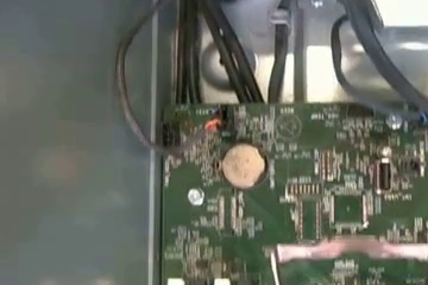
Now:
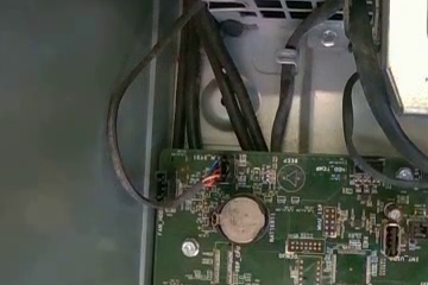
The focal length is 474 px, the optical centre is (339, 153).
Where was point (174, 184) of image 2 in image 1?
[178, 137]
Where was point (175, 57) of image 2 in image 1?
[175, 24]
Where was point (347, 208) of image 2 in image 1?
[342, 151]
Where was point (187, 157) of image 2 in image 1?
[189, 111]
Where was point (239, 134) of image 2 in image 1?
[238, 92]
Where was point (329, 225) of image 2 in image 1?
[326, 168]
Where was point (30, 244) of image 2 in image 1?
[51, 156]
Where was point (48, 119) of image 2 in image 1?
[64, 47]
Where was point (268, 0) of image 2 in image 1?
out of view
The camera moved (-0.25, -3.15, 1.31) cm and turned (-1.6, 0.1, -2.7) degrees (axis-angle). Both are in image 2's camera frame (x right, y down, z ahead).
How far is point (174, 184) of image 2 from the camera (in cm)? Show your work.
In image 1: (178, 137)
Lens distortion: small
With the camera's turn undone = (178, 137) rotated by (1.6, -0.1, 2.7) degrees = (178, 116)
Shift in y = 116 − 184 = -68 px
Pixels from centre = 116 − 153 = -37 px
Depth = (focal length × move down − pixels from centre × move ahead) ÷ shift = (474 × (-3.15) − (-37) × 1.31) ÷ (-68) = (-1493.1 − (-48.47)) ÷ (-68) = -1444.63 ÷ (-68) = 21.2 cm
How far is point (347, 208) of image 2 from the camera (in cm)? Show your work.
In image 1: (342, 151)
Lens distortion: small
With the camera's turn undone = (342, 151) rotated by (1.6, -0.1, 2.7) degrees = (342, 138)
Shift in y = 138 − 208 = -70 px
Pixels from centre = 138 − 153 = -15 px
Depth = (focal length × move down − pixels from centre × move ahead) ÷ shift = (474 × (-3.15) − (-15) × 1.31) ÷ (-70) = (-1493.1 − (-19.65)) ÷ (-70) = -1473.45 ÷ (-70) = 21.0 cm
